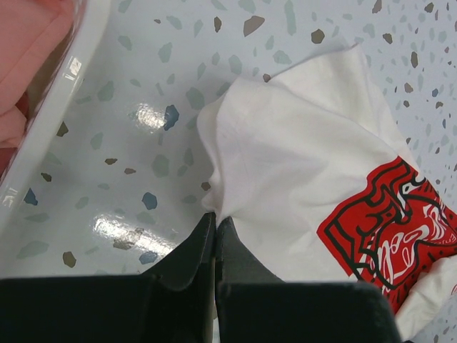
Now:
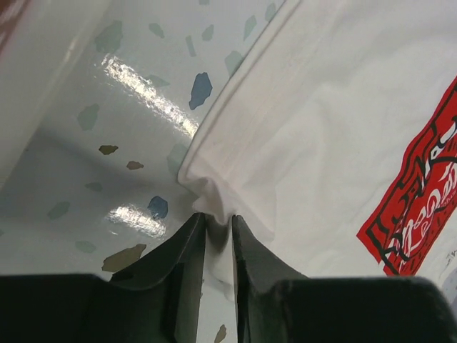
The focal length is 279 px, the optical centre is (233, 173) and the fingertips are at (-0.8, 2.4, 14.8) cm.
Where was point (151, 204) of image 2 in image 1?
[144, 198]
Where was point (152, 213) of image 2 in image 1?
[145, 205]
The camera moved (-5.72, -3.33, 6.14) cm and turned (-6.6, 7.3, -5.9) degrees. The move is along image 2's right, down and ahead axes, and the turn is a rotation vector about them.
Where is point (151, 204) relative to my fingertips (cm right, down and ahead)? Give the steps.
Match in image 1: (144, 198)
Lens distortion: small
With the camera's turn undone = (144, 198) rotated by (6.6, -7.3, 5.9) degrees = (103, 155)
Parallax in y = 155 − 204 = -49 px
Pixels from centre = 155 − 173 = -18 px
Depth = (focal length × move down − pixels from centre × move ahead) / parallax = (279 × (-3.33) − (-18) × 6.14) / (-49) = (-929.07 − (-110.52)) / (-49) = -818.55 / (-49) = 16.7 cm
Right of the camera = (x − centre x) × depth / focal length = (151 − 233) × 16.7 / 279 = -4.9 cm
Down from the camera = (y − centre y) × depth / focal length = (204 − 173) × 16.7 / 279 = 1.9 cm
Offset = (right, down, depth) − fingertips = (-4.9, 1.9, 16.7) − (-0.8, 2.4, 14.8) = (-4.1, -0.5, 1.9) cm
If I closed now, would that point be between the fingertips? no
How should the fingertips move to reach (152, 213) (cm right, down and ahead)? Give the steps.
Match in image 1: (145, 205)
Lens distortion: small
With the camera's turn undone = (145, 205) rotated by (6.6, -7.3, 5.9) degrees = (103, 162)
Parallax in y = 162 − 213 = -51 px
Pixels from centre = 162 − 173 = -11 px
Depth = (focal length × move down − pixels from centre × move ahead) / parallax = (279 × (-3.33) − (-11) × 6.14) / (-51) = (-929.07 − (-67.54)) / (-51) = -861.53 / (-51) = 16.9 cm
Right of the camera = (x − centre x) × depth / focal length = (152 − 233) × 16.9 / 279 = -4.9 cm
Down from the camera = (y − centre y) × depth / focal length = (213 − 173) × 16.9 / 279 = 2.4 cm
Offset = (right, down, depth) − fingertips = (-4.9, 2.4, 16.9) − (-0.8, 2.4, 14.8) = (-4.1, 0.0, 2.1) cm
If I closed now, would that point be between the fingertips? maybe
